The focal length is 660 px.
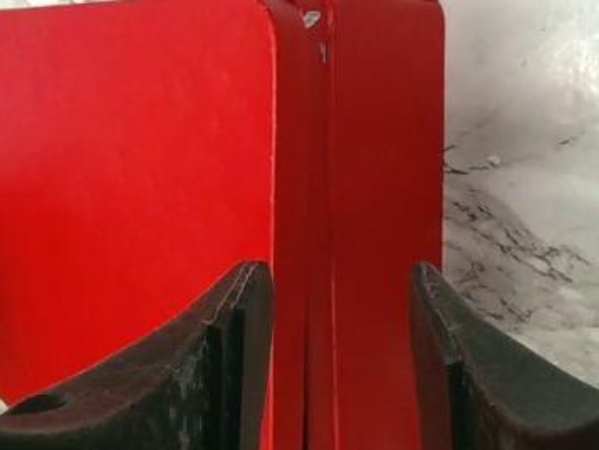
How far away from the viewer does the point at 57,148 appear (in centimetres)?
25.0

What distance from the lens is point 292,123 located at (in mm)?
168

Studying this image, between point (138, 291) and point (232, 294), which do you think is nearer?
point (232, 294)

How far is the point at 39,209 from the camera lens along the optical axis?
0.274 metres

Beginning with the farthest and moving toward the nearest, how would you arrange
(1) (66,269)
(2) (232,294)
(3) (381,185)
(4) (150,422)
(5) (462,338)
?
(1) (66,269)
(3) (381,185)
(2) (232,294)
(5) (462,338)
(4) (150,422)

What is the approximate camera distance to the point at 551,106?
188mm

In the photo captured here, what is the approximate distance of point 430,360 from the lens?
9.9cm

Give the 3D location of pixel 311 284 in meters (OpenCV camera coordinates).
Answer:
(0.004, 0.016, 0.181)

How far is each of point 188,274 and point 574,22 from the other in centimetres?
13.6

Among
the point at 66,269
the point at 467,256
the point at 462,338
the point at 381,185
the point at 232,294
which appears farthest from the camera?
the point at 66,269

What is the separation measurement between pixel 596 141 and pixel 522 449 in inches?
6.29

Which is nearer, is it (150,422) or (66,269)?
(150,422)

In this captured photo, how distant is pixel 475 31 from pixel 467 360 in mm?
143

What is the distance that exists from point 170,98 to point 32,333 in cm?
16.7

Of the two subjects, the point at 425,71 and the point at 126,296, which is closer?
the point at 425,71

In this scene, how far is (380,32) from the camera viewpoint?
0.185 metres

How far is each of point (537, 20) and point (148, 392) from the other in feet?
0.522

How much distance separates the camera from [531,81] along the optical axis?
0.628ft

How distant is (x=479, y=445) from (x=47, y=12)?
22.1 centimetres

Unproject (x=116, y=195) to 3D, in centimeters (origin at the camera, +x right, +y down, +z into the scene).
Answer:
(-6.1, -1.0, 22.7)

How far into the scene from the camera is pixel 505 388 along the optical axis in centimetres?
7.6

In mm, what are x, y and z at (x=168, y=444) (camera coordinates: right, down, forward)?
(-14, 24, 75)

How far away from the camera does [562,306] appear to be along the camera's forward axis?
198 millimetres
